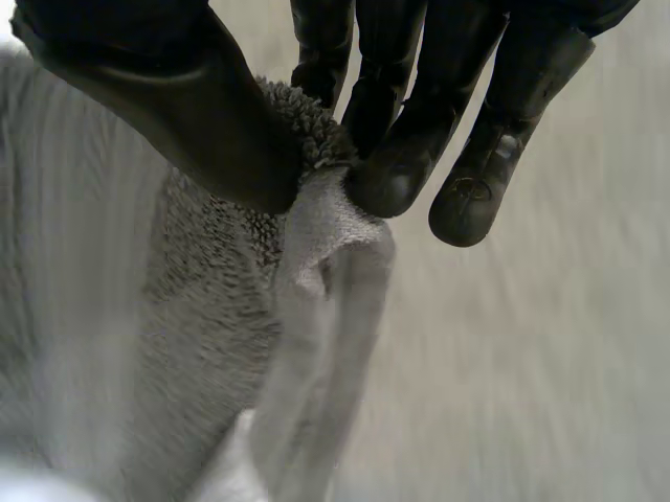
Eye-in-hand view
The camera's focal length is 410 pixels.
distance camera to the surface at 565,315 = 50.0 centimeters.
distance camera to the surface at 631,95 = 46.0 centimeters.
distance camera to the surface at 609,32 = 46.1 centimeters.
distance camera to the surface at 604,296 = 48.5 centimeters.
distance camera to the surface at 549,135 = 48.8 centimeters.
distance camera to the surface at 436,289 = 54.4 centimeters.
